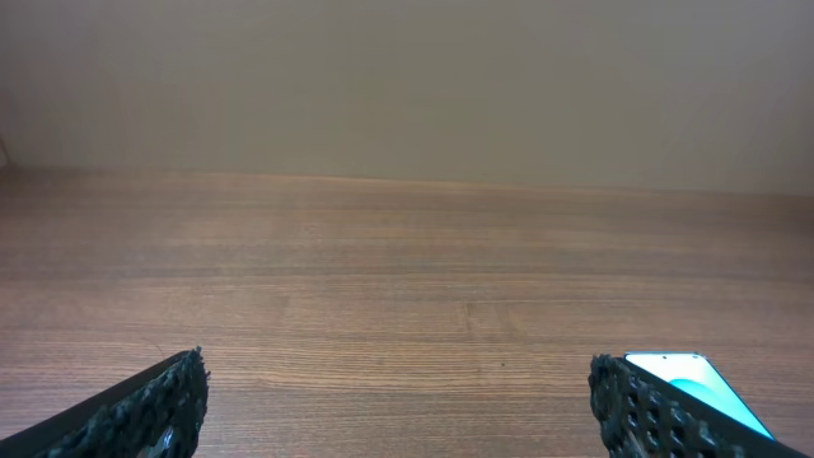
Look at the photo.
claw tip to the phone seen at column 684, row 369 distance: 322 millimeters
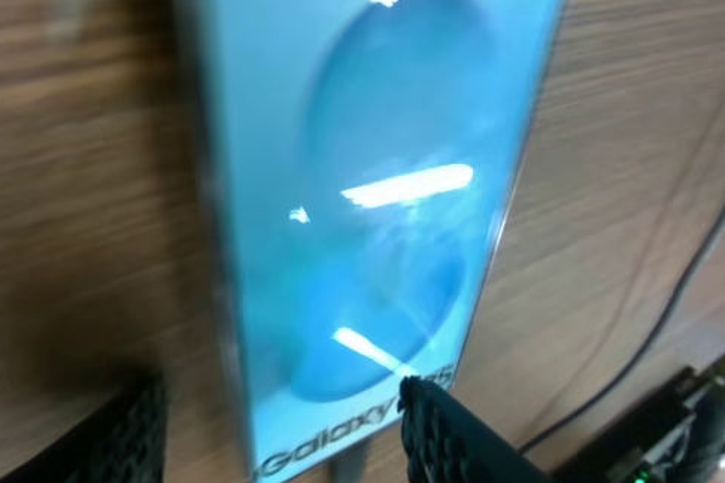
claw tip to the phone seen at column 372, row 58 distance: 65 millimeters
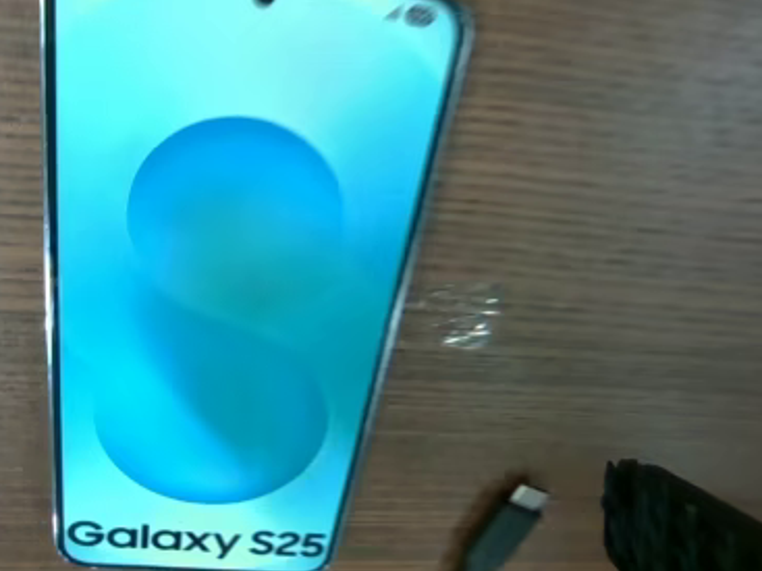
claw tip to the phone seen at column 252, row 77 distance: 68 millimeters
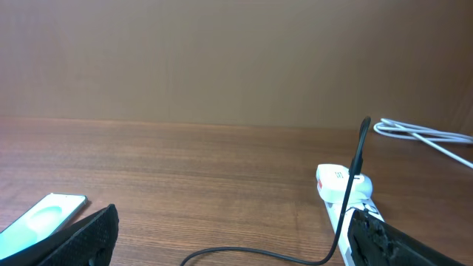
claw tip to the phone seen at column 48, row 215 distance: 362 millimeters
